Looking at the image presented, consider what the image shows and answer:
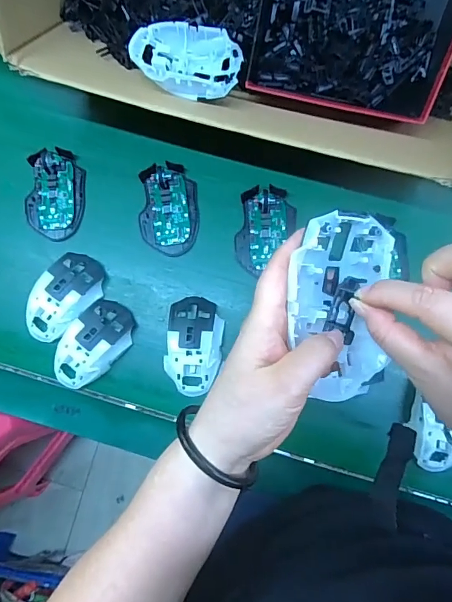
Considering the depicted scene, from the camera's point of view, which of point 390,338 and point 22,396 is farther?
point 22,396

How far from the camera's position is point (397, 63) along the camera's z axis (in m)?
0.439

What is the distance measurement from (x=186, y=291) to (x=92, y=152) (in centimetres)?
21.7

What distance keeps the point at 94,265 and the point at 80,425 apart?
0.198 metres

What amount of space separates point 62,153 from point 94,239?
120mm

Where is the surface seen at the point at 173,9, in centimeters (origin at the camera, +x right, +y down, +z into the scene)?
(-5.6, -31.3, 45.1)

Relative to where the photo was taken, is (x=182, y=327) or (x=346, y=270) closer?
(x=346, y=270)

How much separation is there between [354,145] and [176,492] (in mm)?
438

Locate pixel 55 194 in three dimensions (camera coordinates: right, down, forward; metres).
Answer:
(-0.219, -0.136, 0.538)

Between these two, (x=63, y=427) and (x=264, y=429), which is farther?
(x=63, y=427)

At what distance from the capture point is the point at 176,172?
536 millimetres

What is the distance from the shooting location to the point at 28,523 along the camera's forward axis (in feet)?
4.231

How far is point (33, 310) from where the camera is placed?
0.502 meters

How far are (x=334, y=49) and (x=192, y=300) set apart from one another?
311 millimetres

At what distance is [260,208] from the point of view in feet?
1.685

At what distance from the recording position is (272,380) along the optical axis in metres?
0.229

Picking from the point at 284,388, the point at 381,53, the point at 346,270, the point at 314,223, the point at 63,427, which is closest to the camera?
the point at 284,388

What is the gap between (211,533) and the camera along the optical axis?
0.864 ft

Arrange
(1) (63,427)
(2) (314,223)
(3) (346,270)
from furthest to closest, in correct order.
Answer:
(1) (63,427) → (3) (346,270) → (2) (314,223)

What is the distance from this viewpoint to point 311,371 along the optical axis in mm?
234

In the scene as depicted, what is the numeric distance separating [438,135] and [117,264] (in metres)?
0.407

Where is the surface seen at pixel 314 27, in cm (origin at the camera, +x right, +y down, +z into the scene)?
(9.2, -28.5, 43.8)

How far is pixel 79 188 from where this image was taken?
54.2 cm
